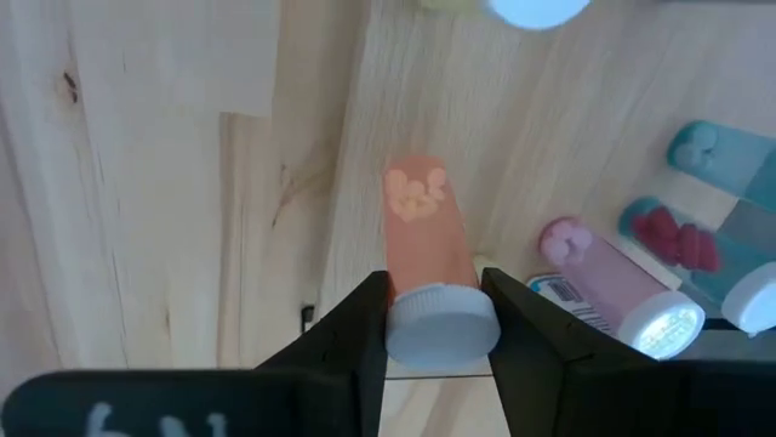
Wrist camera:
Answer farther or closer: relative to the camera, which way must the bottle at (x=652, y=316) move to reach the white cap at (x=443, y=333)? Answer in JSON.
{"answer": "closer"}
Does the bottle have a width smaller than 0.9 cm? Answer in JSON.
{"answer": false}
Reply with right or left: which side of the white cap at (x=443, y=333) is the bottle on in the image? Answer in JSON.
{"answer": "right"}
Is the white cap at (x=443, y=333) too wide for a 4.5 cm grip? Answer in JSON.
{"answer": false}
